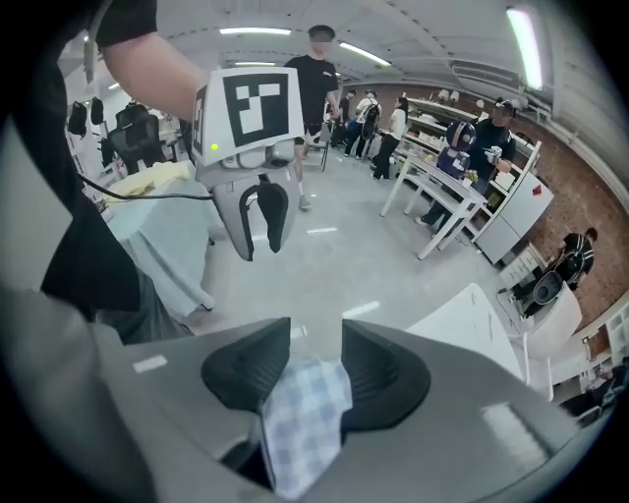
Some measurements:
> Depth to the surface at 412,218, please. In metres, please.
Roughly 1.88 metres.
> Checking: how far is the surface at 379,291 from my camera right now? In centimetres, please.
Roughly 102 centimetres.
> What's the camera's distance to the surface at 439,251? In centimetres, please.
Roughly 150 centimetres.
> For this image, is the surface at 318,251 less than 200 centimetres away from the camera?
Yes.
